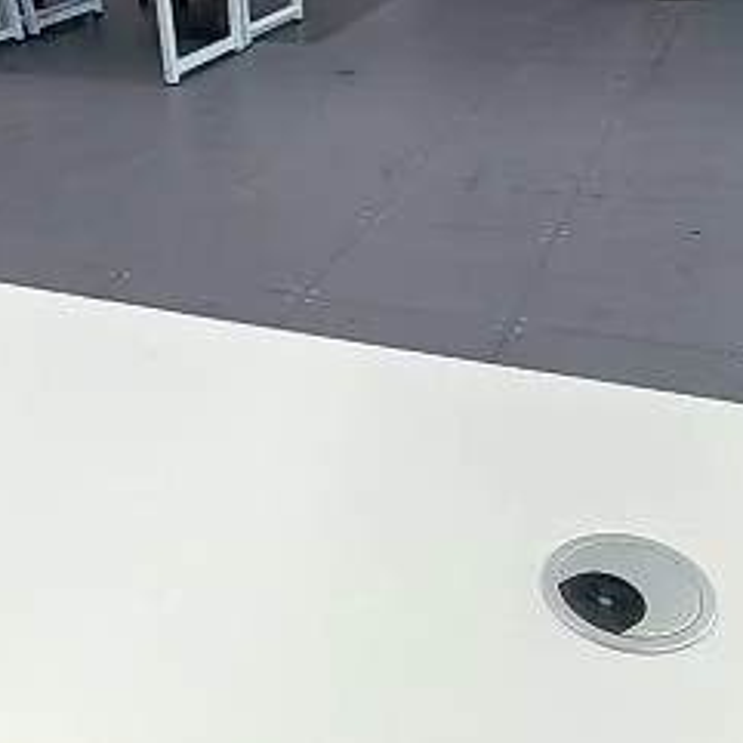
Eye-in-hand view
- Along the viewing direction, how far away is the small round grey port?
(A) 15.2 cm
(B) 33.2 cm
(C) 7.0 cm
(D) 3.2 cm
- (B) 33.2 cm
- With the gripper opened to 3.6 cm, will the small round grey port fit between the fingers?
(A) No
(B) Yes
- (A) No
